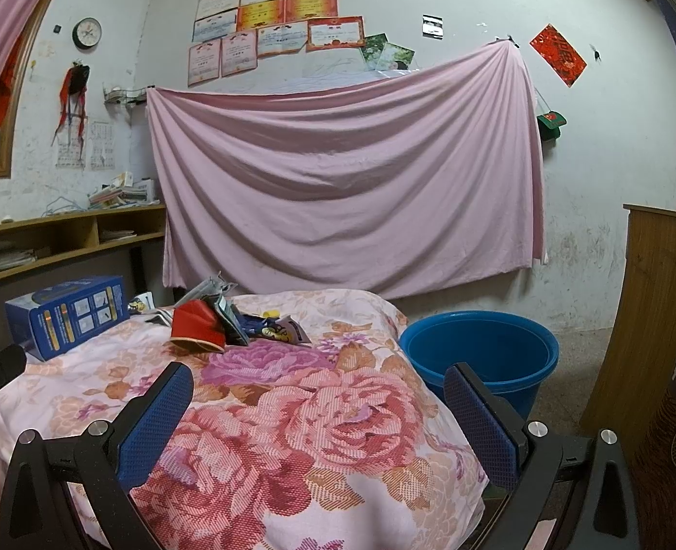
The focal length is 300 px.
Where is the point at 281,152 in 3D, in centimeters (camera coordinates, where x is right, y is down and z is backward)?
(-23.4, -52.8, -119.0)

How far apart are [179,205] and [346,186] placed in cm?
75.8

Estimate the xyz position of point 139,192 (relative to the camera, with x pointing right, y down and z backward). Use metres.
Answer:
(-0.936, -0.398, -1.157)

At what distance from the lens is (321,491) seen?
0.417 feet

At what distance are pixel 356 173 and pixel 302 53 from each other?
665 millimetres

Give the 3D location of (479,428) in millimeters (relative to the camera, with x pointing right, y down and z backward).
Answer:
(47, 49, -80)

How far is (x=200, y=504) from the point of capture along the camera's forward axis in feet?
0.36

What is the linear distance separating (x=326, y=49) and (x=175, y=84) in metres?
0.81

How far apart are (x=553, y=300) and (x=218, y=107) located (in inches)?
74.35

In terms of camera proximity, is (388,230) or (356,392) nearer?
(356,392)

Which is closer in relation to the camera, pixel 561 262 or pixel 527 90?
pixel 527 90

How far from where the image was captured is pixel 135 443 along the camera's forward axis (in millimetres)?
60

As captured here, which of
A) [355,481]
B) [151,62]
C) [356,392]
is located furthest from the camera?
[151,62]

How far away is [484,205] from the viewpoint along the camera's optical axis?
1.13 metres

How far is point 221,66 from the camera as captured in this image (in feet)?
3.75

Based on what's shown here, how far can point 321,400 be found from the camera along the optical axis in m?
0.22

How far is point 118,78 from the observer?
1.04 meters

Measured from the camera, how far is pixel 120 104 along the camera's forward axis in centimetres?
112.1

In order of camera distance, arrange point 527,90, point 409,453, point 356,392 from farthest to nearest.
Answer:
point 527,90
point 356,392
point 409,453

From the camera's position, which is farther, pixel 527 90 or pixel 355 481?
pixel 527 90

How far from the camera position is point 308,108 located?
1125mm

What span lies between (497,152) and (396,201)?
1.697ft

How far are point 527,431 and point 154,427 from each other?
113 mm
